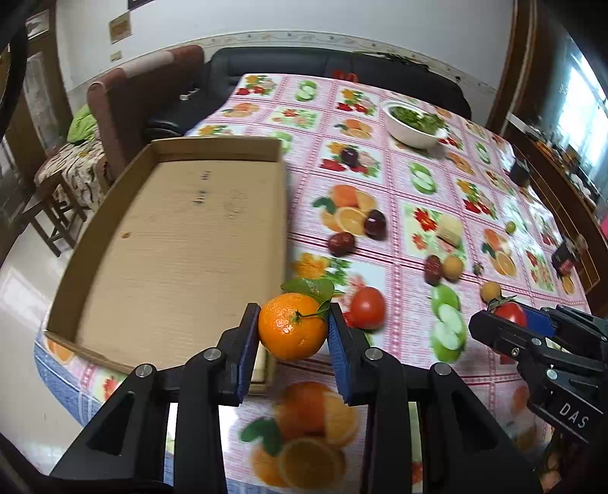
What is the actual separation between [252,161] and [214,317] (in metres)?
0.231

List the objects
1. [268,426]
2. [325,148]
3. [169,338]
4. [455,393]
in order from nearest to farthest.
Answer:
[455,393] < [268,426] < [169,338] < [325,148]

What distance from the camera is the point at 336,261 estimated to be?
0.741 feet

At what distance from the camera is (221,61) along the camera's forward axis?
1.150 m

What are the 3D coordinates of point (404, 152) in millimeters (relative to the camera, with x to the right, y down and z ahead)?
(207, -179, 373)

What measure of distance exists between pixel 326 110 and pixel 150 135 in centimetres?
113.9

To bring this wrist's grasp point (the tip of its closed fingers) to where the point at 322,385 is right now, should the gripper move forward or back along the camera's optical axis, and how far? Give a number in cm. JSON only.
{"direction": "forward", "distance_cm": 2.4}

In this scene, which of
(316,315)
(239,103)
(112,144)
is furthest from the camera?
(112,144)

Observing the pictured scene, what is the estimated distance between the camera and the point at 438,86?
3.405 feet

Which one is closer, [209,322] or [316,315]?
[316,315]

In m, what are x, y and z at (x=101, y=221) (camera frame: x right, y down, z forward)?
(-0.216, -0.031, 0.198)

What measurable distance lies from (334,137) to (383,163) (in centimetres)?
10.1

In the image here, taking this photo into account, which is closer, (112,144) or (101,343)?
(101,343)

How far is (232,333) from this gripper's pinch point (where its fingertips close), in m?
0.046

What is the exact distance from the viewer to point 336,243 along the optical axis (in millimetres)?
221

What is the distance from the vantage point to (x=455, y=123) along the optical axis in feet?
1.510

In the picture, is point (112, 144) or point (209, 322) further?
point (112, 144)

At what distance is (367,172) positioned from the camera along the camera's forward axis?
32.4 cm

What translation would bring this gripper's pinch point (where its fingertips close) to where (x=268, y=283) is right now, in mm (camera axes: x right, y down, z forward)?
(-20, -5, 69)

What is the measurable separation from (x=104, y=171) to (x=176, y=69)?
0.800 metres

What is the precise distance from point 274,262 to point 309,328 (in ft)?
0.353

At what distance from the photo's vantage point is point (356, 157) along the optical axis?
32.1 centimetres

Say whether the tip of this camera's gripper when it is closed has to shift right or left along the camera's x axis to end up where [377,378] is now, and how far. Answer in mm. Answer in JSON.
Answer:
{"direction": "right", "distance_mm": 28}

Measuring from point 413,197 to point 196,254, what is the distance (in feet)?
0.950

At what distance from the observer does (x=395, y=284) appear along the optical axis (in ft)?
0.697

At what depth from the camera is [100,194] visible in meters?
1.177

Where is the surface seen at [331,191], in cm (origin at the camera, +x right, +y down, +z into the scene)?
(4.9, -7.4, 29.1)
